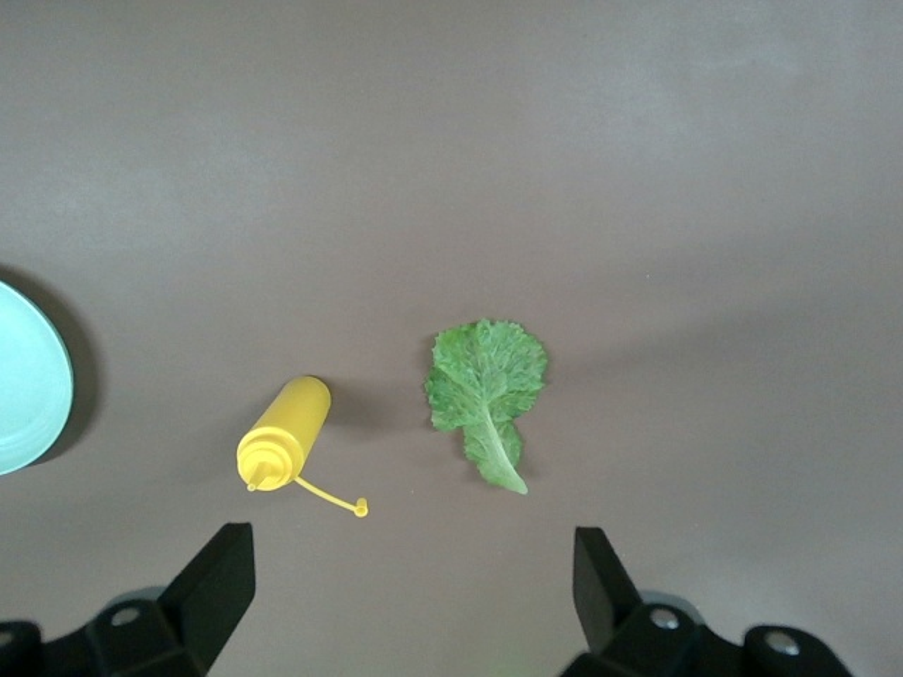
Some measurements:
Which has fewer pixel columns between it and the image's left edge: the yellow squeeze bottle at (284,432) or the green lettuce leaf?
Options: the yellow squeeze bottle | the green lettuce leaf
the yellow squeeze bottle
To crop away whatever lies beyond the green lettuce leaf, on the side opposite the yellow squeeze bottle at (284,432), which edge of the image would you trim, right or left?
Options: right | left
right
